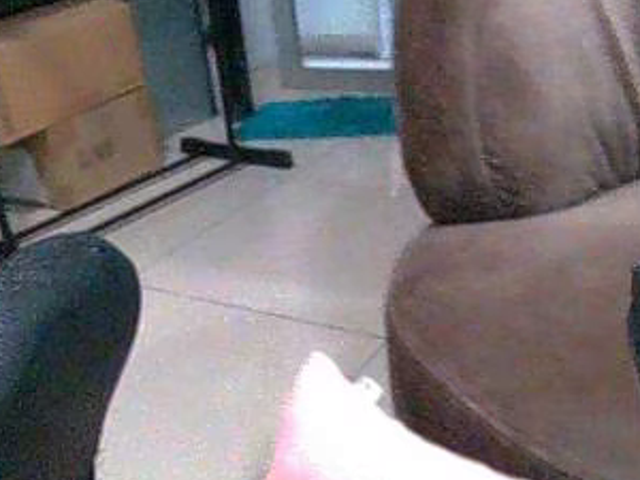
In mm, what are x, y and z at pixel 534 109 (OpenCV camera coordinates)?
(191, -116, 776)

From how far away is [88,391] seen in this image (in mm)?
83

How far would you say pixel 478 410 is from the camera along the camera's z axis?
1.945 ft

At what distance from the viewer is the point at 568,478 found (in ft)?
1.751

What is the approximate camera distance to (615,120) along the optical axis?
832 mm

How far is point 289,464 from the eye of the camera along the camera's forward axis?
2.186 feet

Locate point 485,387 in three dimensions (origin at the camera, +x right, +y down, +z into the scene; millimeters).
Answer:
(113, 100, 597)

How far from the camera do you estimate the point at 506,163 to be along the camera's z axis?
0.777 metres

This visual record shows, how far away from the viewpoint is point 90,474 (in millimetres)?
86

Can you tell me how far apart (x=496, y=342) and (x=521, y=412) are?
64 mm

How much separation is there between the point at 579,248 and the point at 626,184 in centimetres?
20.4

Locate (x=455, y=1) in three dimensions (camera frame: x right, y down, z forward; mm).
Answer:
(119, -210, 762)

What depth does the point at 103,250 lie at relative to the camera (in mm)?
93

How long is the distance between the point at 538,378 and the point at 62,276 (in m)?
0.527

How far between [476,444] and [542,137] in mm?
312

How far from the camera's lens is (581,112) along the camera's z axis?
0.807 m
